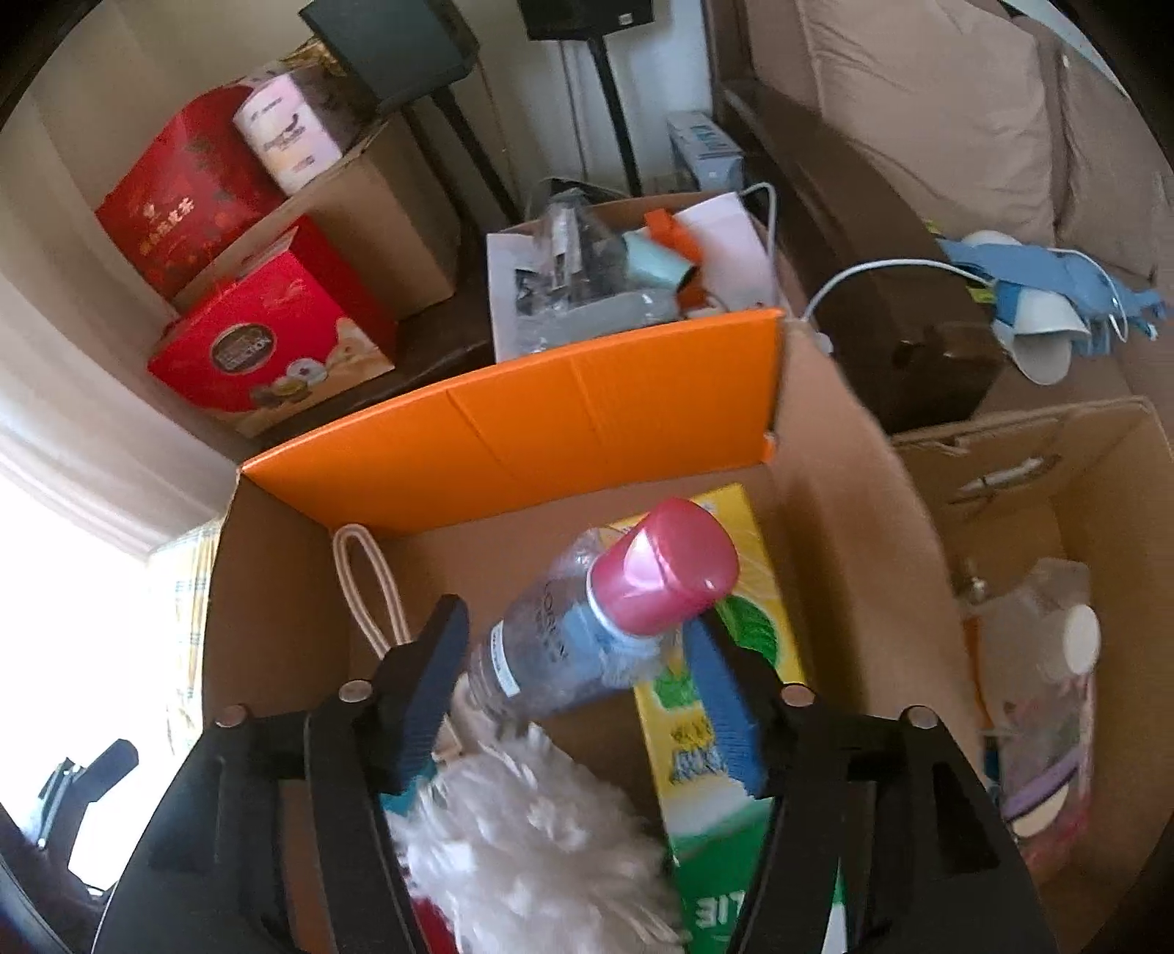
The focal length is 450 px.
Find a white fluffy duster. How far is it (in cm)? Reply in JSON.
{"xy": [532, 853], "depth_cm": 9.3}
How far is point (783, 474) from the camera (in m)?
0.18
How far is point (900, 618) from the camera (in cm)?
10.0
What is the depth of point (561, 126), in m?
0.62
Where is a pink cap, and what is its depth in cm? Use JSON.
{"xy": [674, 564], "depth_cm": 9.5}
